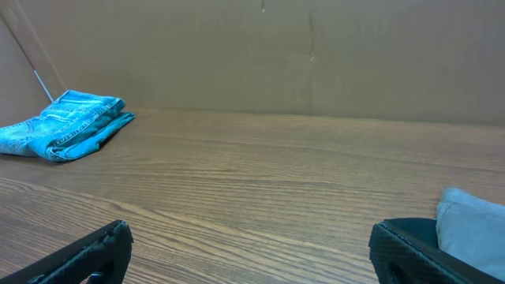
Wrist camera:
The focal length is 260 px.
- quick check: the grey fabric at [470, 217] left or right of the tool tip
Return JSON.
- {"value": "right"}
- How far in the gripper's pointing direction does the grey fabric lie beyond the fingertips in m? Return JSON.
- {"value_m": 0.142}
